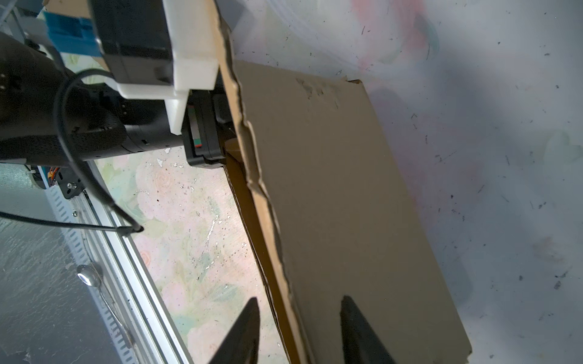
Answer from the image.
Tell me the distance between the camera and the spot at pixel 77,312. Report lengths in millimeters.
~397 mm
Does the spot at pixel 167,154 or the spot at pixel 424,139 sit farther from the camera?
the spot at pixel 167,154
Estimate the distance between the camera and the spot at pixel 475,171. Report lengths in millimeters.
~238 mm
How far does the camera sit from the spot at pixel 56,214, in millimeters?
~405 mm
